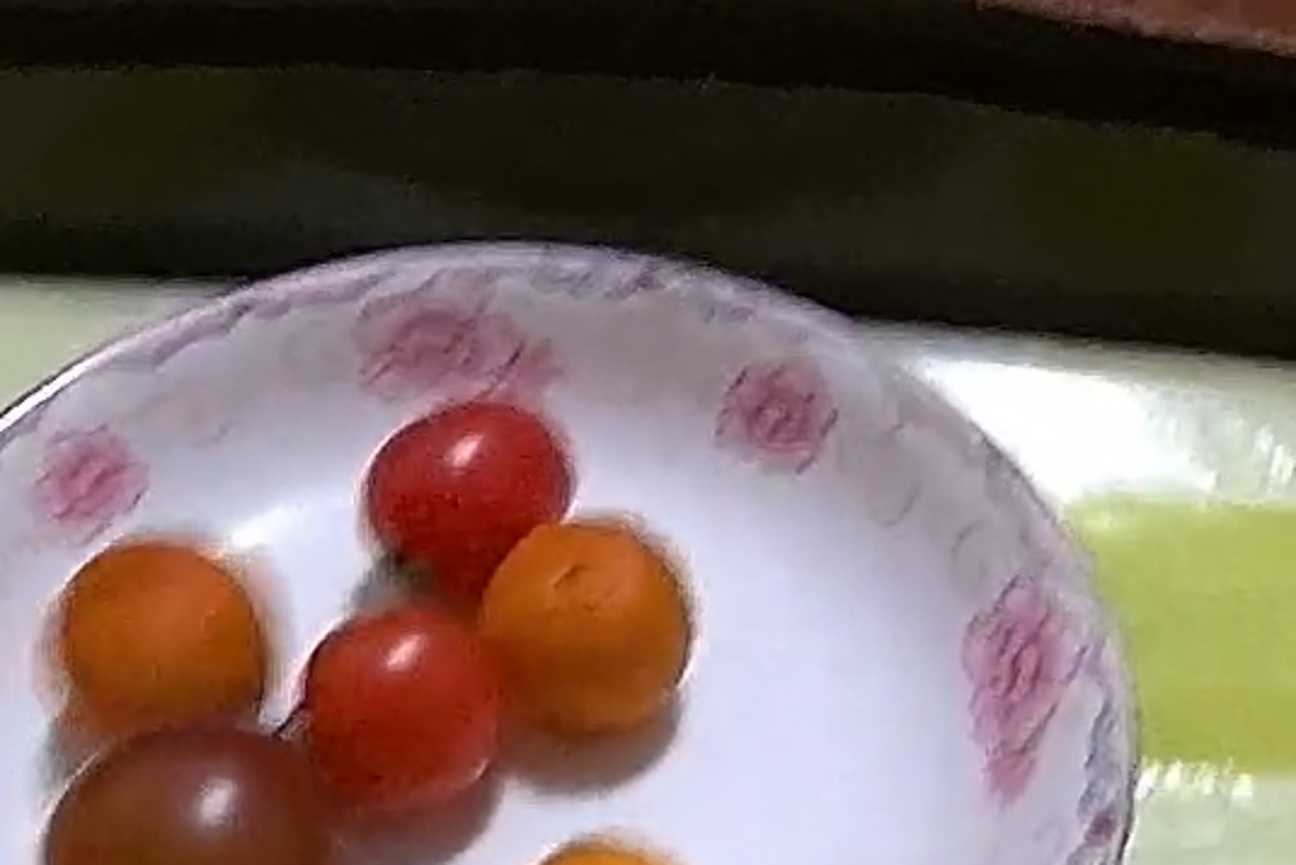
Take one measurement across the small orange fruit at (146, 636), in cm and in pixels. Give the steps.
Actual span ≈ 3.0 cm
Opposite edges: (53, 651), (259, 619)
Span in the image = √((259 - 53)² + (651 - 619)²) = 208 px
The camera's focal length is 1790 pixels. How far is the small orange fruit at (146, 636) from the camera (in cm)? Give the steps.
Depth = focal length · actual span / span in the image = 1790 · 3.0 / 208 = 25.8 cm
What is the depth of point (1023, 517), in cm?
24.6
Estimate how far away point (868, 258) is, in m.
0.310
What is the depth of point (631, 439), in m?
0.290
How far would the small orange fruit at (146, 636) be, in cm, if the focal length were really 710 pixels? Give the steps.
Depth = focal length · actual span / span in the image = 710 · 3.0 / 208 = 10.2 cm
